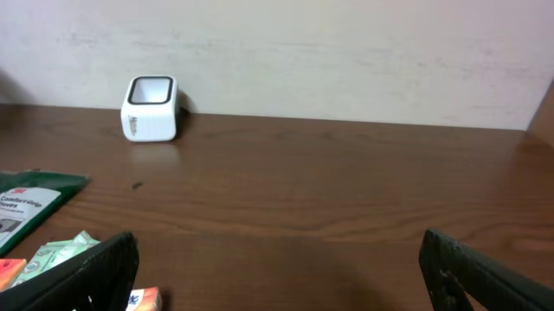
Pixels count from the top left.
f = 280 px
How far do I need to slide sideways to line up with the packet seen at 35,190? Round it. 30cm to the left
How far should the end effector advance along its axis to be level with the packet seen at 35,190? Round it. 22cm
